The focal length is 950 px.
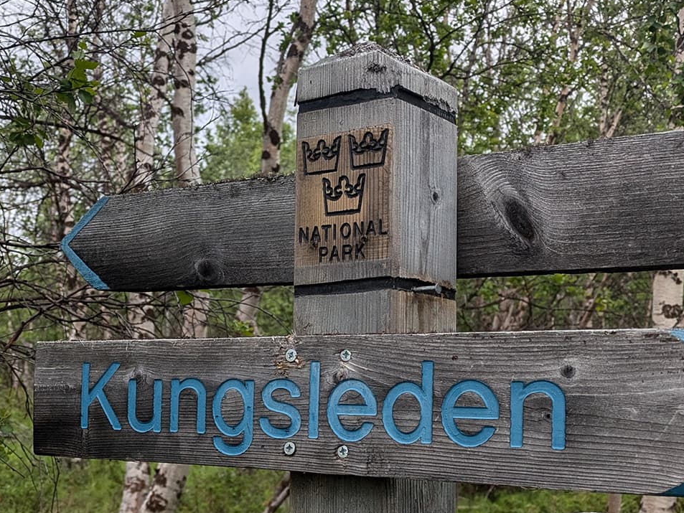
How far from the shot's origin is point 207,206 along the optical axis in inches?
89.7

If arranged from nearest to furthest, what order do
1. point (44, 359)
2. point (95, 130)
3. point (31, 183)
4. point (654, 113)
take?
point (44, 359)
point (95, 130)
point (31, 183)
point (654, 113)

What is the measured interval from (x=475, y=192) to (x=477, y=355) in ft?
1.54

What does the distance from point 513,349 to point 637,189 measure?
16.8 inches

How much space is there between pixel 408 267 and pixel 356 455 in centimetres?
39

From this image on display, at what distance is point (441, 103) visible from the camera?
6.69 ft

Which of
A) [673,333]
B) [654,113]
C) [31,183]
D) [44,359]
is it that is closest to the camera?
[673,333]

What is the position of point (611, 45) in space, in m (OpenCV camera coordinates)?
(3.29, -2.58, 11.80)

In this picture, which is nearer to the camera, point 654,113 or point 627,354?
point 627,354

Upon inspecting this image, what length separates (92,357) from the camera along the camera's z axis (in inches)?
84.3

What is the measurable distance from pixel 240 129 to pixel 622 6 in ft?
49.3

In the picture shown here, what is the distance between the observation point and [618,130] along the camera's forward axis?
1514 centimetres

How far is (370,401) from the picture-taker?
1746mm

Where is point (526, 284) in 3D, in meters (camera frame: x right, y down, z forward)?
(1.87, 0.29, 9.73)

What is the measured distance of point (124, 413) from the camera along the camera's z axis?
207 centimetres

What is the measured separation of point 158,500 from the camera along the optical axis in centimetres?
891

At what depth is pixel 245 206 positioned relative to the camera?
2.22 metres

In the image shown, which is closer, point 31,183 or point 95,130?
point 95,130

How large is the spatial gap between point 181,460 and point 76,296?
248cm

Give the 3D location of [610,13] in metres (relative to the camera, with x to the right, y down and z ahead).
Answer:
(3.48, -3.16, 12.55)

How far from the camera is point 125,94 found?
10612 mm

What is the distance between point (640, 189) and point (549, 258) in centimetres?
22
